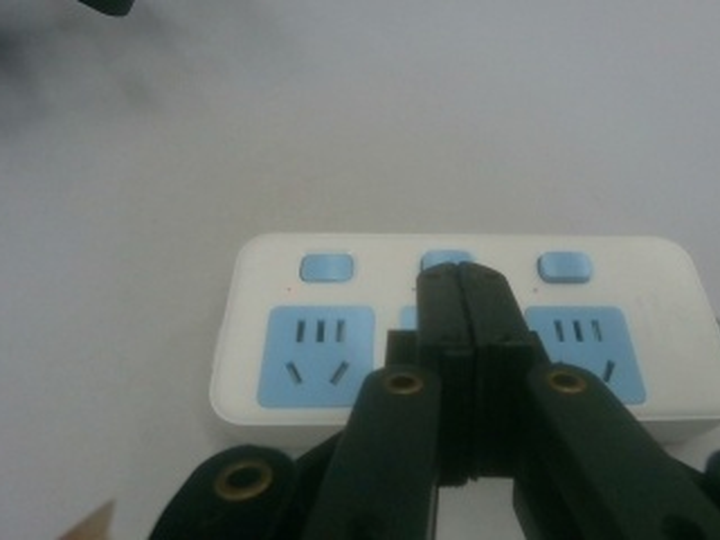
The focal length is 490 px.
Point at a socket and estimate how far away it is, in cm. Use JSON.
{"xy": [320, 338], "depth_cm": 15.6}
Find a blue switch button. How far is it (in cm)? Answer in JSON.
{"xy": [563, 266], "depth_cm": 17.3}
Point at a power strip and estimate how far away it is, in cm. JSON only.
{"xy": [608, 291], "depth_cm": 17.1}
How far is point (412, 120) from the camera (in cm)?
25.8
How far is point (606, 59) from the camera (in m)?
0.29
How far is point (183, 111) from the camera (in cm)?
25.2
